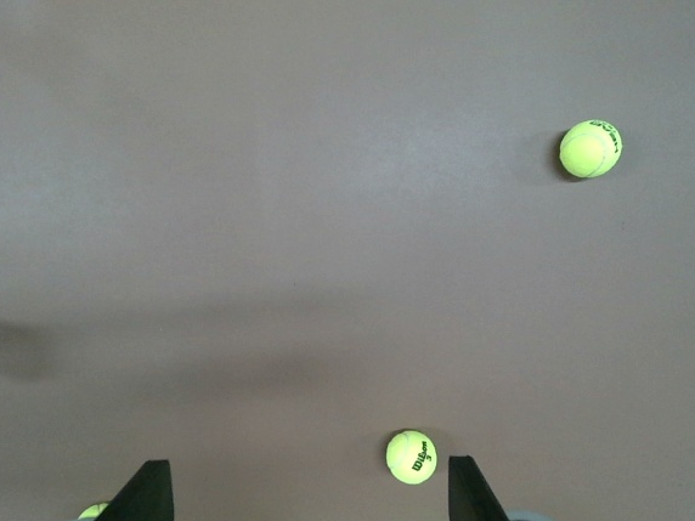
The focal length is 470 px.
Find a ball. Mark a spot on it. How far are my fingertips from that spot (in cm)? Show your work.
Where the fingertips would meet: at (310, 464), depth ≈ 16.4 cm
Ball: at (591, 146), depth ≈ 54.3 cm
Ahead = object depth − fingertip depth = 54.3 − 16.4 = 37.9 cm
Right of the fingertips ≈ 30.1 cm
Down from the fingertips ≈ -23.1 cm
Distance = √(ahead² + right² + down²) = √(37.9² + 30.1² + (-23.1)²) = 53.6 cm
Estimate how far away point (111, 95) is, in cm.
60.5
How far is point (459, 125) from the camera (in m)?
0.598
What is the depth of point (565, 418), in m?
0.660
